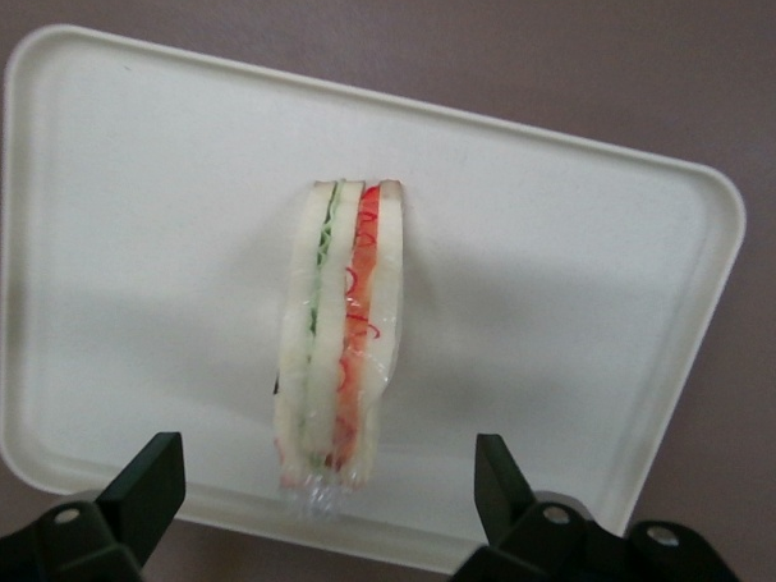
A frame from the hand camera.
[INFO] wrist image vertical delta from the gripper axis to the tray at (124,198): 7.9 cm up
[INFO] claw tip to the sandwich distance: 4.4 cm
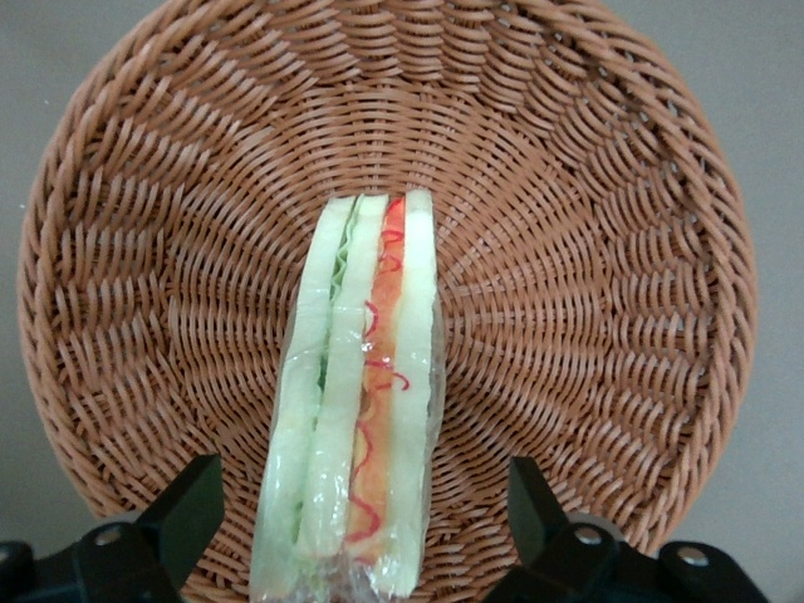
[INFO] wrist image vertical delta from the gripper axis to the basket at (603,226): 7.9 cm up
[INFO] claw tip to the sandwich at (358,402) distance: 2.5 cm
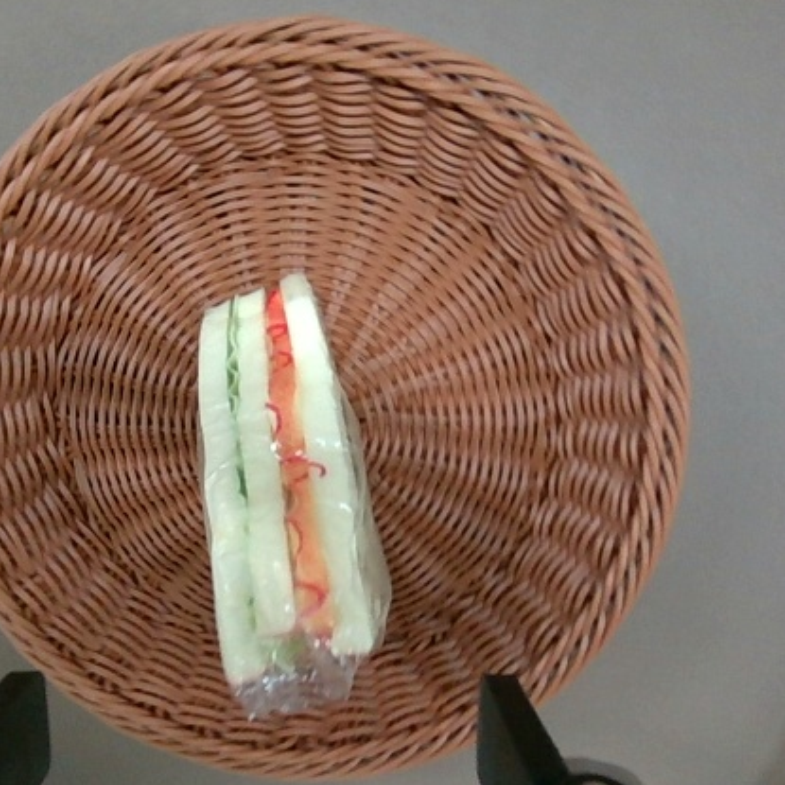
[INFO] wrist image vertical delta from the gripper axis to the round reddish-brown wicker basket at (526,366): 6.3 cm up
